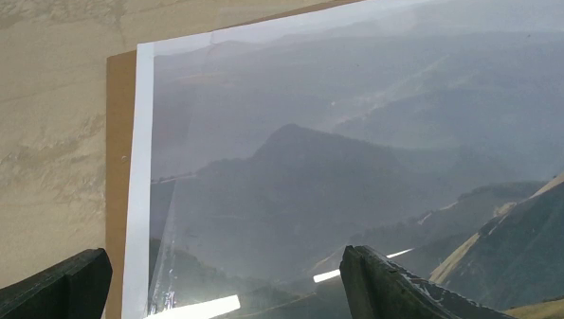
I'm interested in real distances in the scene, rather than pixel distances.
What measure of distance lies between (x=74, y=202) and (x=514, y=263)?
0.752ft

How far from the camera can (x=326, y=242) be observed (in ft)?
0.653

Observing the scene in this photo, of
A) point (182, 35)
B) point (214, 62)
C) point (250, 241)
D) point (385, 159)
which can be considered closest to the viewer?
point (250, 241)

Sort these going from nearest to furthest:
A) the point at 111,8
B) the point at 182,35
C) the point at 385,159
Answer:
the point at 385,159
the point at 182,35
the point at 111,8

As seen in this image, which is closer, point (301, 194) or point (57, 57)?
point (301, 194)

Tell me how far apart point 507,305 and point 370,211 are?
0.230ft

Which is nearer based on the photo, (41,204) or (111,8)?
(41,204)

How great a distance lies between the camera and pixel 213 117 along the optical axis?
0.825ft

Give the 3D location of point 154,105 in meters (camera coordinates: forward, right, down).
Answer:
(0.262, -0.083, -0.035)

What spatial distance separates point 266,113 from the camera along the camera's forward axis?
24.9 centimetres

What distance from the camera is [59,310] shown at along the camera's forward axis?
10.1cm

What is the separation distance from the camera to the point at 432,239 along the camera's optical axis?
0.196m

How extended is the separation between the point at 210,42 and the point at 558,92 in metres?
0.215

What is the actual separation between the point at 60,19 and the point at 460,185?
1.076ft

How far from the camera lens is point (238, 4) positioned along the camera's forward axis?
0.318m

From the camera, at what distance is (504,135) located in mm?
226

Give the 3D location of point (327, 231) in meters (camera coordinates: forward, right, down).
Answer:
(0.202, 0.022, 0.036)

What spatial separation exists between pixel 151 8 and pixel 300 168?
0.655 ft

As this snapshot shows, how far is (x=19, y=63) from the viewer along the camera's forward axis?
0.305 metres

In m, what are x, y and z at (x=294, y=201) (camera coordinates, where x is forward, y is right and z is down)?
(0.214, 0.006, 0.022)

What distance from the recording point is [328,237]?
200mm

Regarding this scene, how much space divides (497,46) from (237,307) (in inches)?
8.60
